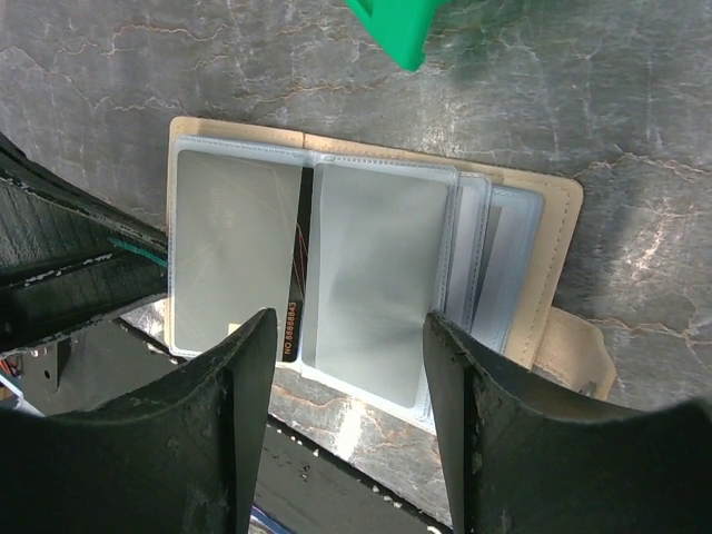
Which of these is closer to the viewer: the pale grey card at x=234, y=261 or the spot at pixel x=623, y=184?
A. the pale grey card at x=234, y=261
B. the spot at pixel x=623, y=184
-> B
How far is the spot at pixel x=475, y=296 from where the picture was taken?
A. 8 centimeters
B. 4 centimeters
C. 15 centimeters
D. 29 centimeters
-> C
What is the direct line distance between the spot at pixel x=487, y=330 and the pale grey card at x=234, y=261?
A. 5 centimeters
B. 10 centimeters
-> B
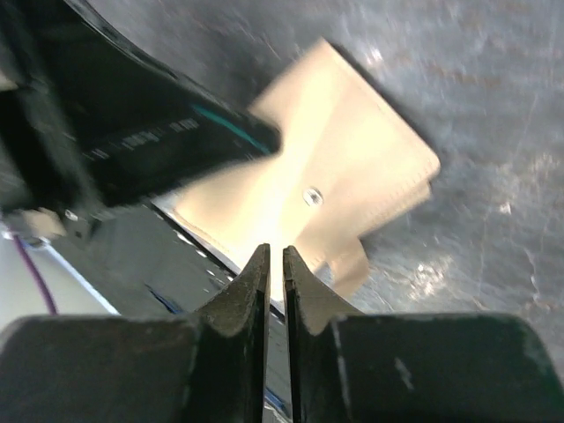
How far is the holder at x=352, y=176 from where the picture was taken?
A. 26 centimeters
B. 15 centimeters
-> B
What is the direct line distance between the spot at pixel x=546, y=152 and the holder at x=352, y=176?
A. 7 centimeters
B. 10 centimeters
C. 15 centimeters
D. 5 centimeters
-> A
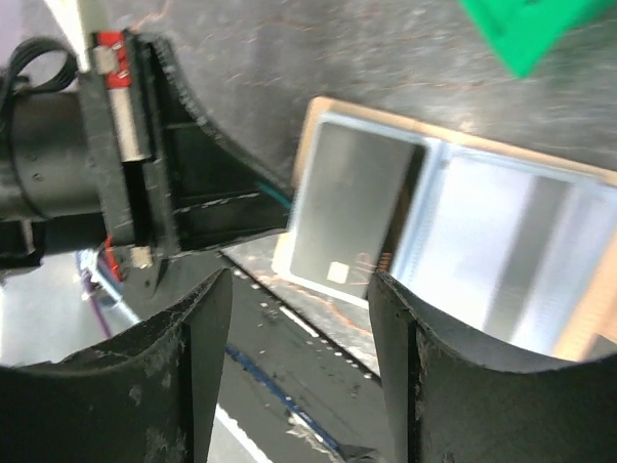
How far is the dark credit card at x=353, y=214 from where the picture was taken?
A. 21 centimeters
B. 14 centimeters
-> A
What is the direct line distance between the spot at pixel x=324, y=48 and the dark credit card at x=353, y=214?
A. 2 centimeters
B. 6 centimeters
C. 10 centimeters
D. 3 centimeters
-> C
